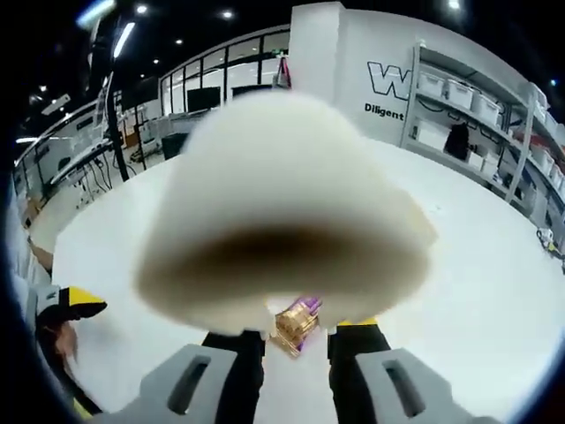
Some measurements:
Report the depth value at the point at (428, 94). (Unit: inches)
Somewhere near 43.9 in.
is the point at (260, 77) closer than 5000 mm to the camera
Yes.
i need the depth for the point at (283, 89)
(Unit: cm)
Depth: 196.0 cm.
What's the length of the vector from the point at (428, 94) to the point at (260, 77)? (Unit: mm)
Close to 2757 mm.
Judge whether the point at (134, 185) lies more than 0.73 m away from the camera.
No.
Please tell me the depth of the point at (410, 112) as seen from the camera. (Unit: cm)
134.1 cm.
